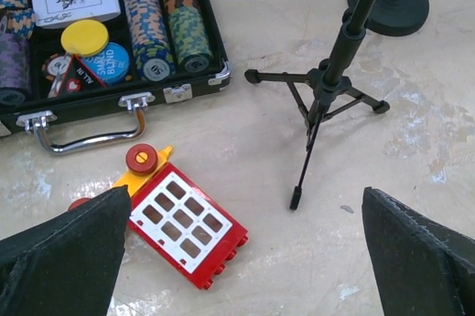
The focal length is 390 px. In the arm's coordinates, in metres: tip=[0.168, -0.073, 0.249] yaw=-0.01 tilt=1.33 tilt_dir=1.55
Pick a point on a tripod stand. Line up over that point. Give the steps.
Tripod stand: at (330, 85)
Going straight down, the gripper lands at: (236, 277)
Error right in the picture ≈ 0.077 m
Error up in the picture ≈ 0.149 m
Picture right, in the arm's axes = (cos(yaw), sin(yaw)) = (cos(-0.01), sin(-0.01)) = (1.000, -0.010)
Picture up, in the arm's axes = (-sin(yaw), cos(yaw)) = (0.010, 1.000)
Move = error right × picture right + error up × picture up = 0.077 × (1.000, -0.010) + 0.149 × (0.010, 1.000) = (0.078, 0.148) m
Target = tip + move = (0.168, -0.073) + (0.078, 0.148) = (0.246, 0.075) m
Length of the move = √(0.078² + 0.148²) = 0.167 m
Lined up before the move (within 0.02 m)? 0.167 ≥ 0.02, so no
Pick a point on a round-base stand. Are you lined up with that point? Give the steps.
Round-base stand: at (400, 14)
Going straight down, the gripper lands at: (236, 277)
Error right in the picture ≈ 0.200 m
Error up in the picture ≈ 0.323 m
Picture right, in the arm's axes = (cos(yaw), sin(yaw)) = (cos(-0.01), sin(-0.01)) = (1.000, -0.010)
Picture up, in the arm's axes = (-sin(yaw), cos(yaw)) = (0.010, 1.000)
Move = error right × picture right + error up × picture up = 0.200 × (1.000, -0.010) + 0.323 × (0.010, 1.000) = (0.203, 0.321) m
Target = tip + move = (0.168, -0.073) + (0.203, 0.321) = (0.371, 0.248) m
Length of the move = √(0.203² + 0.321²) = 0.380 m
Lined up (within 0.02 m)? 0.380 ≥ 0.02, so no
